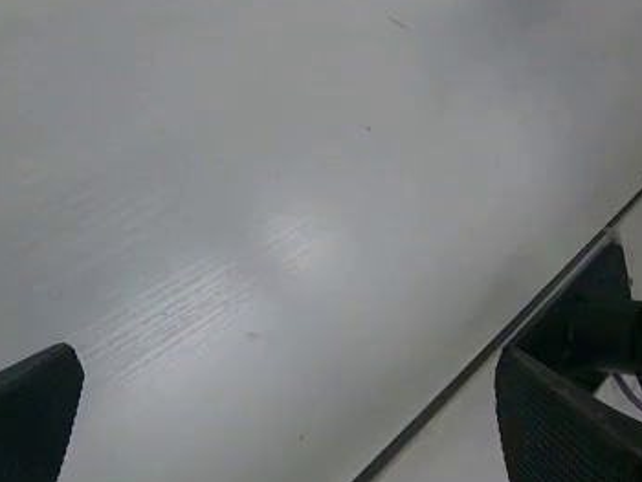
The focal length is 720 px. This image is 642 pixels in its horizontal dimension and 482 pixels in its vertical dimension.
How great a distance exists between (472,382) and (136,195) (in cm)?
29.6

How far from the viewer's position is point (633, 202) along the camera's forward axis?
703 millimetres

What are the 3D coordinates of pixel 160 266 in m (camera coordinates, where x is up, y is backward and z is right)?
(-0.013, -0.349, -0.078)

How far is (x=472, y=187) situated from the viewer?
1.713ft

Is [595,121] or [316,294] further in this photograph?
[595,121]

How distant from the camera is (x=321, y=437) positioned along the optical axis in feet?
1.406

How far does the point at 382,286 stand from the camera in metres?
0.461

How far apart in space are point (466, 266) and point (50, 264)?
0.307m

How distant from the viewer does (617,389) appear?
692 mm

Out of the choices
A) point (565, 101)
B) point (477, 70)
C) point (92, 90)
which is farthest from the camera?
point (565, 101)

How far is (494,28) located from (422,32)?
8.3cm

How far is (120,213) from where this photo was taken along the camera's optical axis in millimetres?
334

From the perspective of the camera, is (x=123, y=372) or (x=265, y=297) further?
(x=265, y=297)

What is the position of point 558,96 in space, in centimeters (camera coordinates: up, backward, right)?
(11.8, -59.9, 19.5)

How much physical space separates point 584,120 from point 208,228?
1.316 feet

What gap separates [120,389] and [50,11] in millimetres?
171

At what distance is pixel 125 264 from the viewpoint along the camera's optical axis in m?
0.337

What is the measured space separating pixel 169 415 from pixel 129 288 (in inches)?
2.69

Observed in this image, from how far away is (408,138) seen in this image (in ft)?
1.549

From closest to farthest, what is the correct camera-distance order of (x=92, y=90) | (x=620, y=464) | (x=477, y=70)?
(x=620, y=464)
(x=92, y=90)
(x=477, y=70)

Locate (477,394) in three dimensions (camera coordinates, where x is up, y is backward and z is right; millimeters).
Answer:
(-114, -528, 116)

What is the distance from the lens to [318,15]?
415 millimetres

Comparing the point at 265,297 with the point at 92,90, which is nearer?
the point at 92,90
